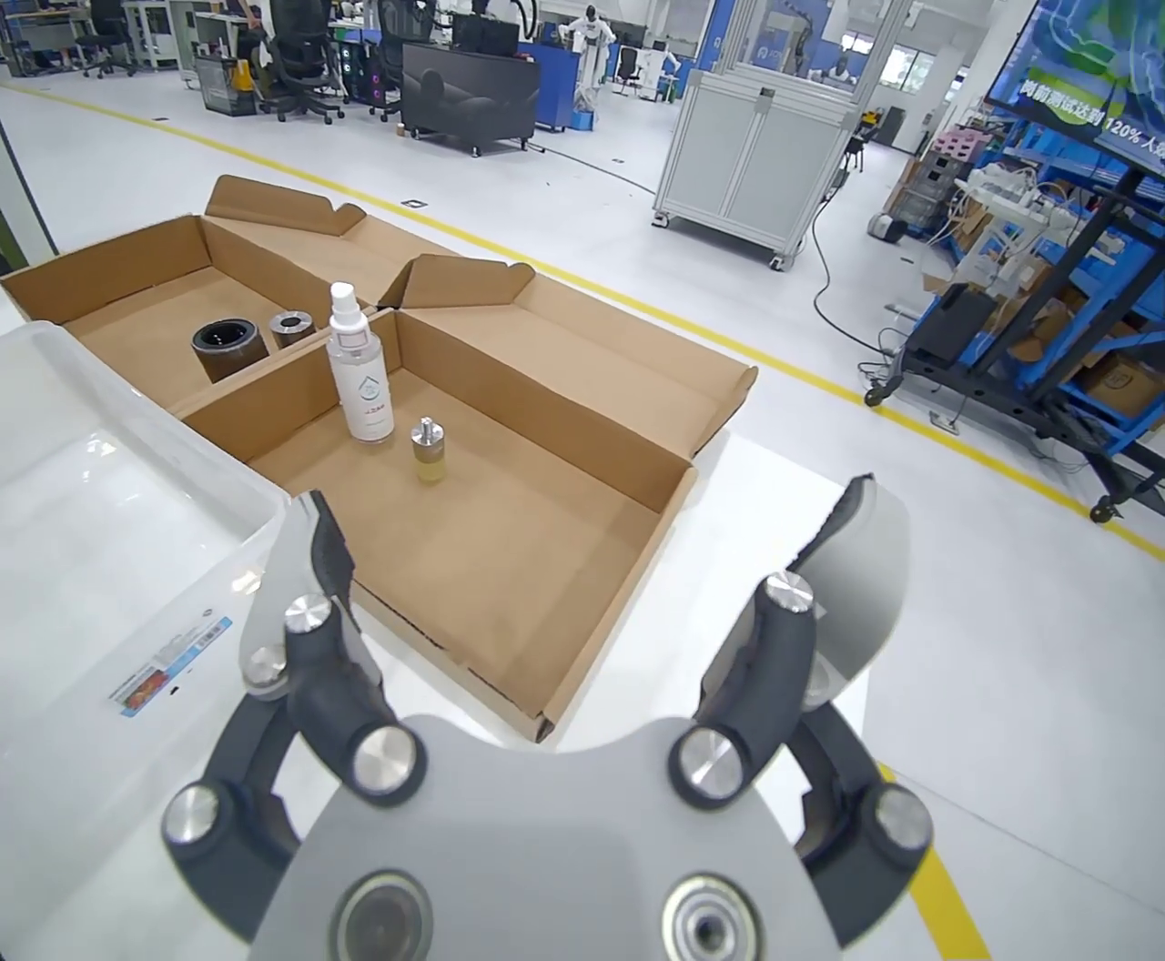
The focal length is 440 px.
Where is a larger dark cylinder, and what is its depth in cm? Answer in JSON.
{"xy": [223, 348], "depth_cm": 35.0}
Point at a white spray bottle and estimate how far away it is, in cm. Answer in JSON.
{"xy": [359, 372], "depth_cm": 34.1}
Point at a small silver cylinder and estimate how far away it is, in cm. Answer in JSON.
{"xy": [291, 328], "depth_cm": 41.0}
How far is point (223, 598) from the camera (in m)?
0.229
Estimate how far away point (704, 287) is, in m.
2.344
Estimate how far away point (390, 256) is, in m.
0.658
